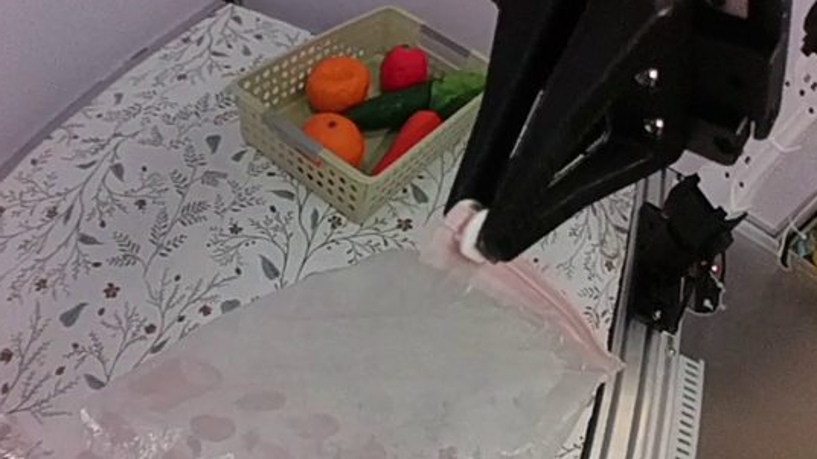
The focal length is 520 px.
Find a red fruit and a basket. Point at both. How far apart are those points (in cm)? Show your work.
Red fruit: pixel (404, 63), depth ≈ 63.7 cm
Basket: pixel (269, 112), depth ≈ 49.4 cm
Gap in the image plane ≈ 16.2 cm
Depth gap = 63.7 - 49.4 = 14.3 cm
Total distance = √(gap in the image plane² + depth gap²) = √(16.2² + 14.3²) = 21.6 cm
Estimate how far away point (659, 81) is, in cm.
12.7
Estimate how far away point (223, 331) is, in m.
0.438
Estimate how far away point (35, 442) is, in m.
0.325
